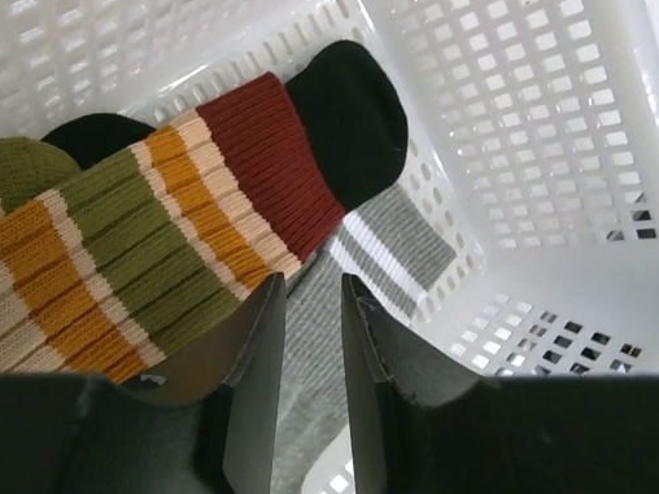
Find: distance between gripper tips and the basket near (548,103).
Around 16.2 cm, I'd say.
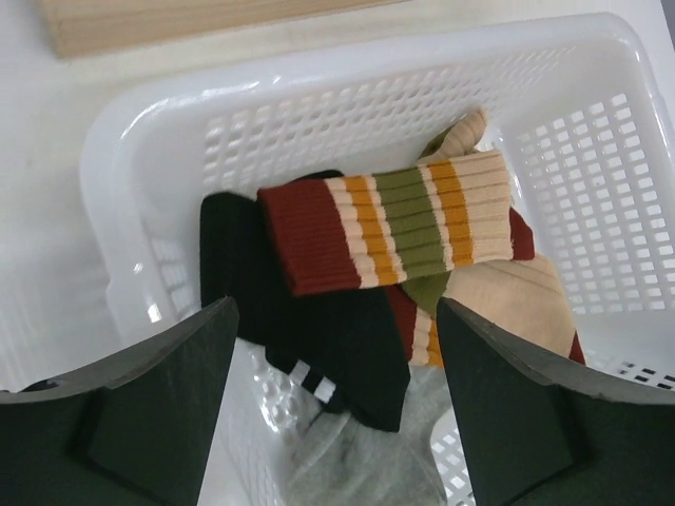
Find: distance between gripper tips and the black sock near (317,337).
Around 7.4 cm, I'd say.
